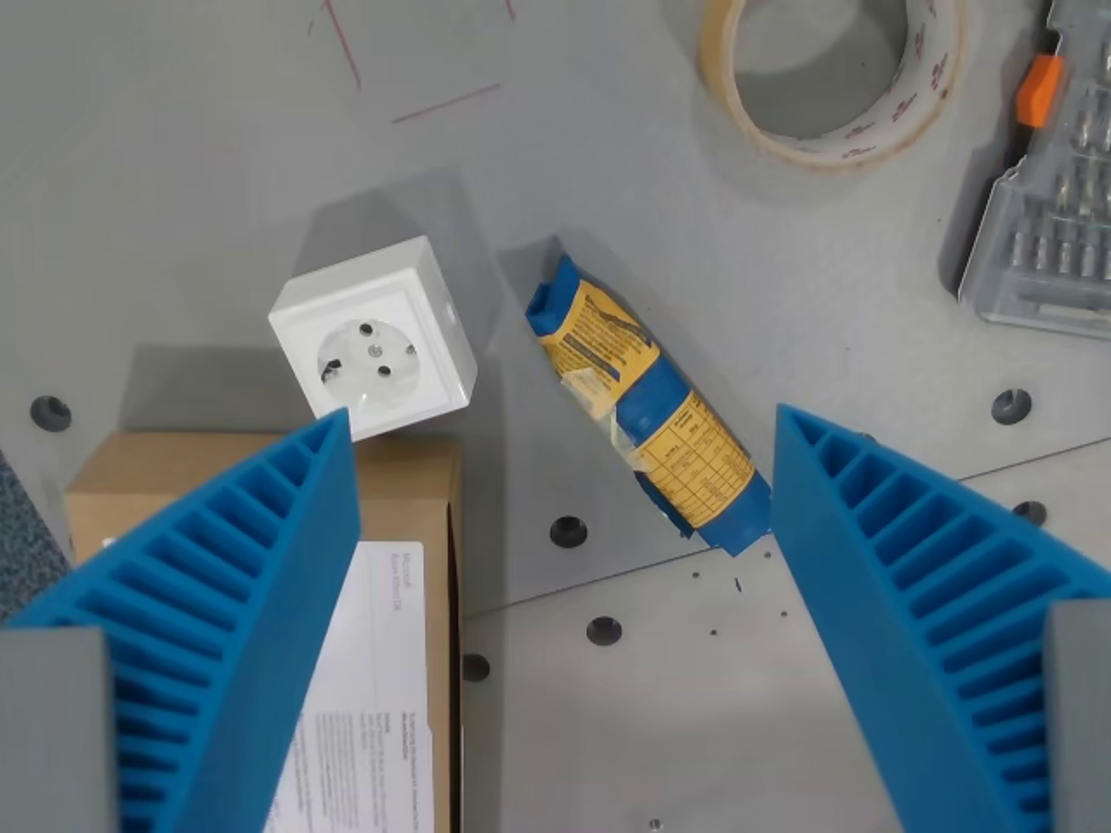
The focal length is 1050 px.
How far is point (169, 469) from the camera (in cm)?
44.1
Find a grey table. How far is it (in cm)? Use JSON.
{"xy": [209, 190], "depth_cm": 42.6}
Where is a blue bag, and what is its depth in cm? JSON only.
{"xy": [646, 406], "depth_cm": 44.5}
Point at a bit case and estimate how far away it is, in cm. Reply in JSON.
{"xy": [1051, 190], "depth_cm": 41.8}
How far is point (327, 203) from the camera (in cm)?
43.0
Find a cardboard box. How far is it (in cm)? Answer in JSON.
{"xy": [157, 464], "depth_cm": 44.6}
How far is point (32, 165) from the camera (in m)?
0.421
